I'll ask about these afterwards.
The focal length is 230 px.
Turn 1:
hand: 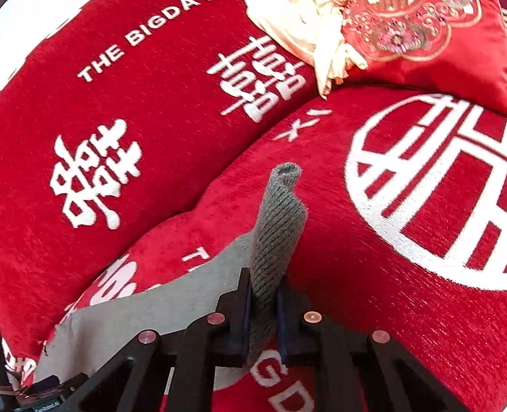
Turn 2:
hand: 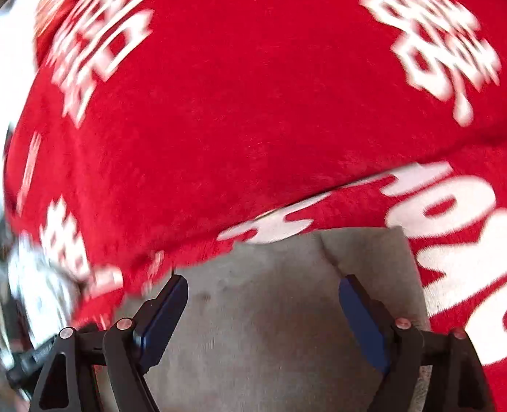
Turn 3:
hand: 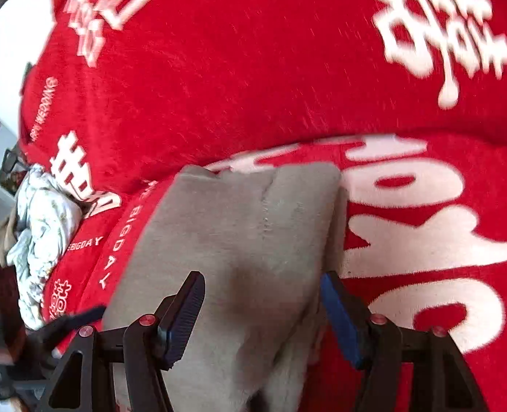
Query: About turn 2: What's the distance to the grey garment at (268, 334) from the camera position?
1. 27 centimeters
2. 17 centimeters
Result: 2
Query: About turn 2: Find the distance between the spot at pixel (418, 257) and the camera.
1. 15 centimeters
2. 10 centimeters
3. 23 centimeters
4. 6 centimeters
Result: 1
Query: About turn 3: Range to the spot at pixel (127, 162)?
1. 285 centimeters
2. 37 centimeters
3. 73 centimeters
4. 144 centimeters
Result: 2
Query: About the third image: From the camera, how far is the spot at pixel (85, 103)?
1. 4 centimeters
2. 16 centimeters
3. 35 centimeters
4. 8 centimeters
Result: 3
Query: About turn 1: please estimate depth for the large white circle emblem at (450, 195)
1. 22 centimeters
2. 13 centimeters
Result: 2
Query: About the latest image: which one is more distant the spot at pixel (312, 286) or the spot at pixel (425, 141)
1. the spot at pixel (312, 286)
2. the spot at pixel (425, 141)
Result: 2
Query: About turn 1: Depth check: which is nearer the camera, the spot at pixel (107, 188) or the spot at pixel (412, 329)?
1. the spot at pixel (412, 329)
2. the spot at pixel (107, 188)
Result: 1
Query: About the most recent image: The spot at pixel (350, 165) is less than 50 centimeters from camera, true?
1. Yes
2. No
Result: 1
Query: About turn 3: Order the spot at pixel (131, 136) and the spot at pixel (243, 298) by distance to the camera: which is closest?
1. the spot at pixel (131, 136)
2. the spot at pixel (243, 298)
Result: 2
